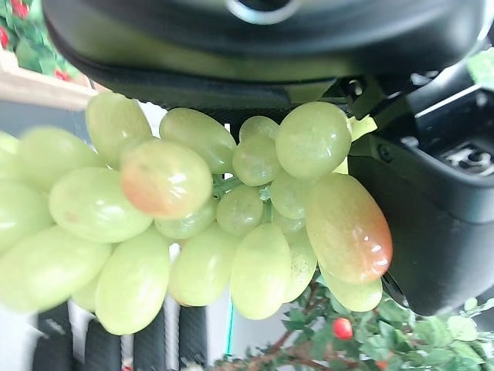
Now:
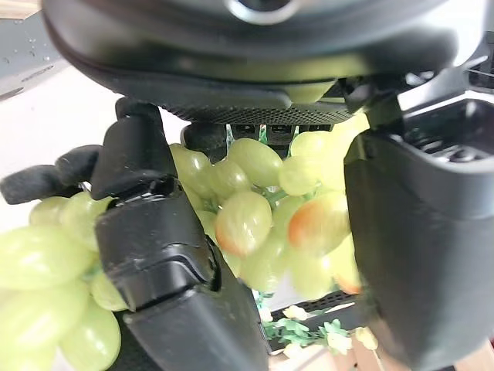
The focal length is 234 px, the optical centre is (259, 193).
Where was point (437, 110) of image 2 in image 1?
moved
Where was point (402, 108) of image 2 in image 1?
moved
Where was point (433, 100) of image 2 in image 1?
moved
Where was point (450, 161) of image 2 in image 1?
on the gripper
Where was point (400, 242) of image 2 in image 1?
on the gripper
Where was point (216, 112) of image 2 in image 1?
on the gripper
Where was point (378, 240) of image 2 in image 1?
on the gripper
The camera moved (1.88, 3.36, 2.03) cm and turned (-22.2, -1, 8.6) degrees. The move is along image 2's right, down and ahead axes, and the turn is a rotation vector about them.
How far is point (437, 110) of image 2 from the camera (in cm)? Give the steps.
Same point in image 1: it moved, so can't triangulate
Estimated depth ≈ 4.9 cm
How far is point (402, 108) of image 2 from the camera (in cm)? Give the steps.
Same point in image 1: it moved, so can't triangulate
Estimated depth ≈ 5.0 cm
